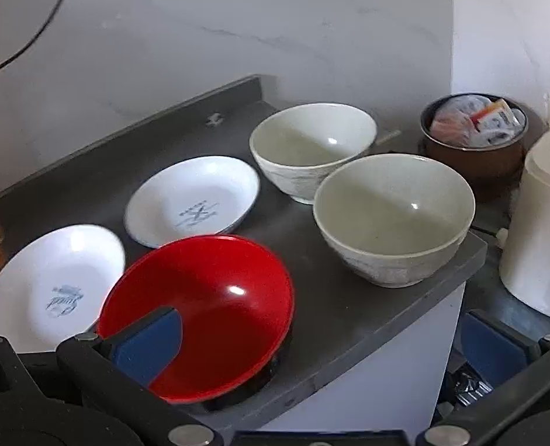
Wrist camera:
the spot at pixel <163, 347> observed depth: 4.8 in
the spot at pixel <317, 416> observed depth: 16.0 in
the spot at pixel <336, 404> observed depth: 16.3 in
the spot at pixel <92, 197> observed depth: 24.3 in
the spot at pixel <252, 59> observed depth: 28.7 in
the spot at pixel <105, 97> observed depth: 24.7 in
